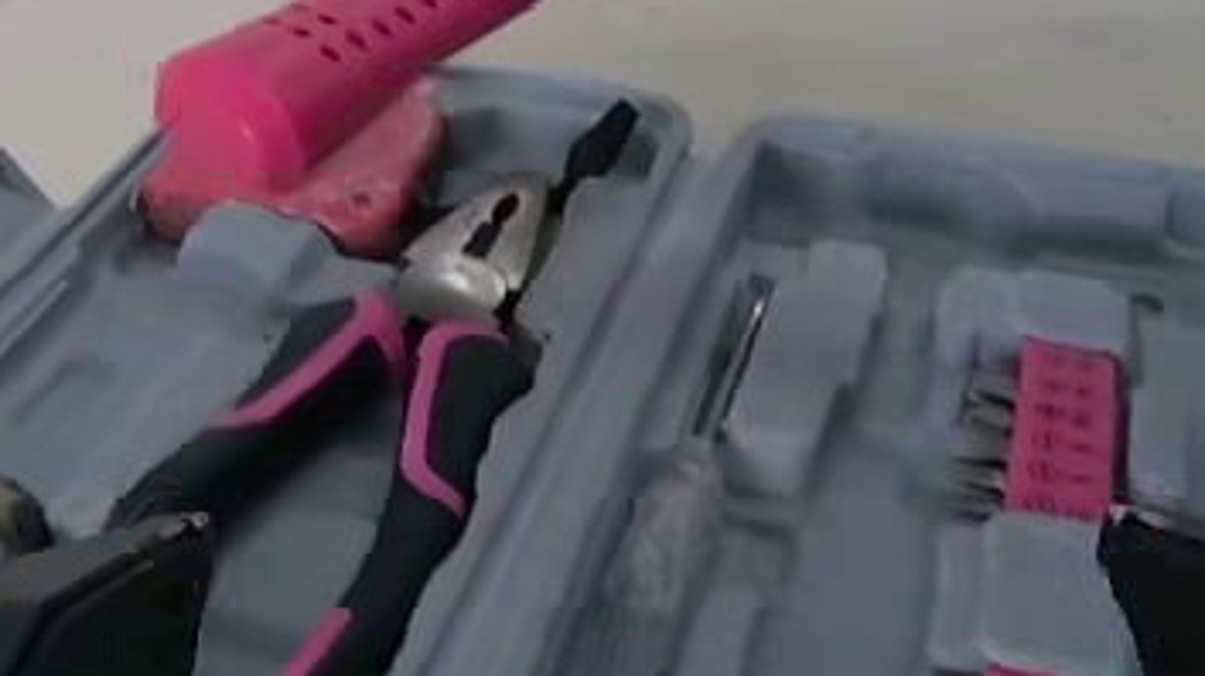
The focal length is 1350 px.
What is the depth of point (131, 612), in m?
0.08
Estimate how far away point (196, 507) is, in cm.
23.1
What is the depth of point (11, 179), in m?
0.29
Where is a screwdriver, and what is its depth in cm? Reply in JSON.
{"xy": [667, 547], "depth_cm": 22.0}
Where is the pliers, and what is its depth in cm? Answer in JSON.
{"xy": [438, 326], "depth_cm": 25.7}
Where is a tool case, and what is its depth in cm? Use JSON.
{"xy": [923, 254], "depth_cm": 29.2}
